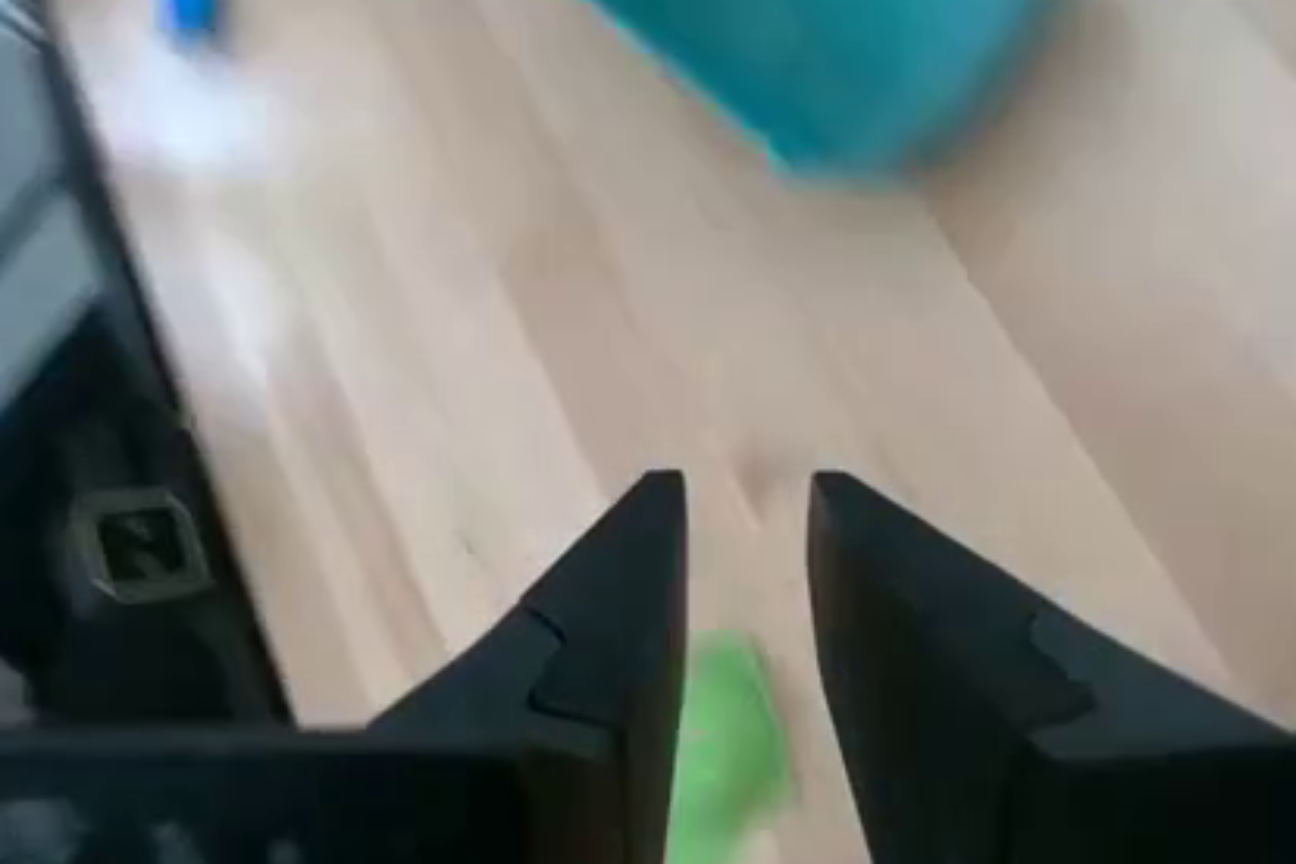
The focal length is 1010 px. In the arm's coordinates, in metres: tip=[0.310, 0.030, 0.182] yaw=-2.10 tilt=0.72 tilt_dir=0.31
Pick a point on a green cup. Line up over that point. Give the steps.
Green cup: pixel (724, 721)
Going straight down, the gripper lands at: (1100, 467)
Error right in the picture ≈ -0.106 m
Error up in the picture ≈ -0.077 m
Picture right, in the arm's axes = (cos(yaw), sin(yaw)) = (cos(-2.10), sin(-2.10)) = (-0.505, -0.863)
Picture up, in the arm's axes = (-sin(yaw), cos(yaw)) = (0.863, -0.505)
Move = error right × picture right + error up × picture up = -0.106 × (-0.505, -0.863) + (-0.077) × (0.863, -0.505) = (-0.013, 0.130) m
New position = tip + move = (0.310, 0.030) + (-0.013, 0.130) = (0.297, 0.160) m
Length of the move = √((-0.013)² + 0.130²) = 0.131 m
Lined up to begin with (within 0.02 m)? 0.131 ≥ 0.02, so no
